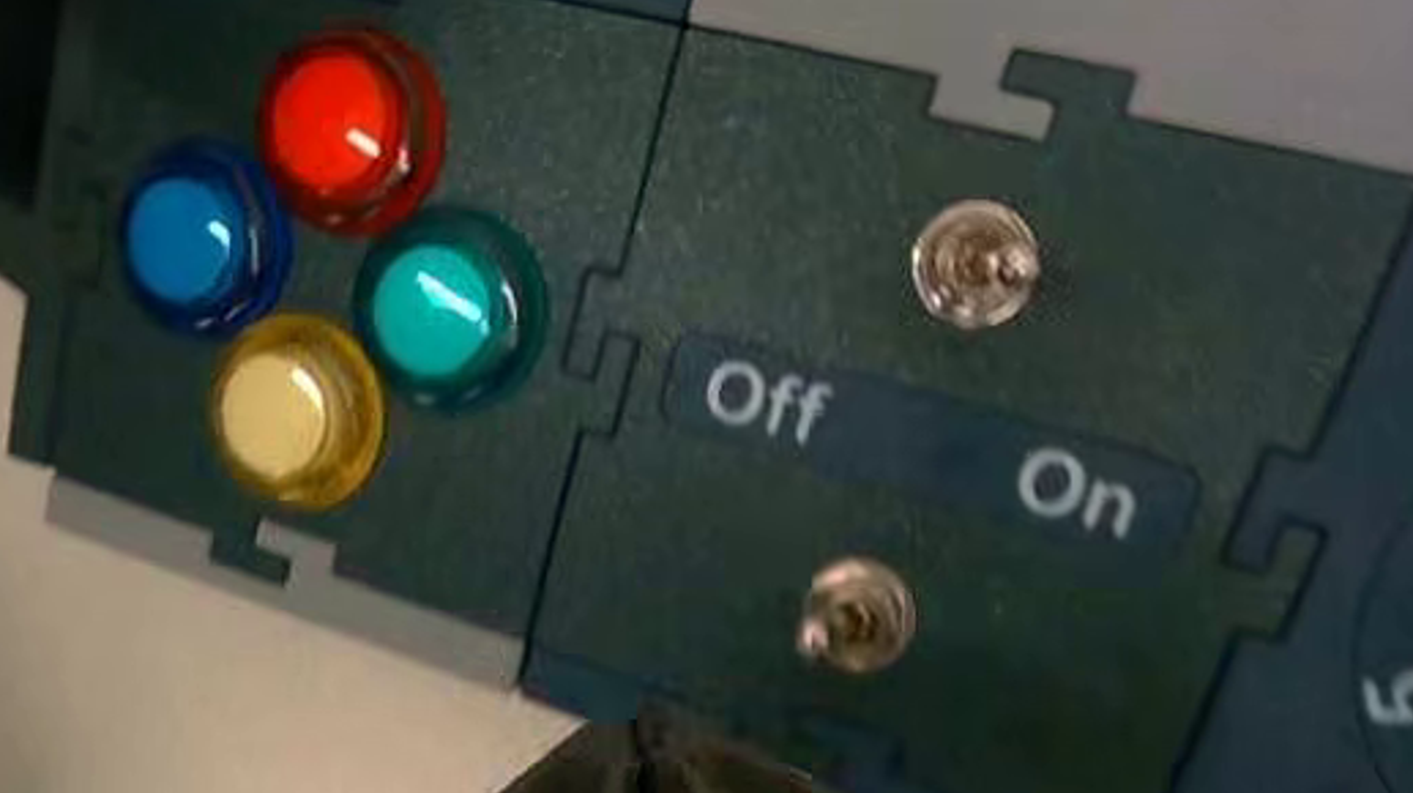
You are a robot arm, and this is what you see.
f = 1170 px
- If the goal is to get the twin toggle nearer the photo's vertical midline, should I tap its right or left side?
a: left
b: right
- b
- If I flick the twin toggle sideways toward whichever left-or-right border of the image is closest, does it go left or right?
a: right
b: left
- a
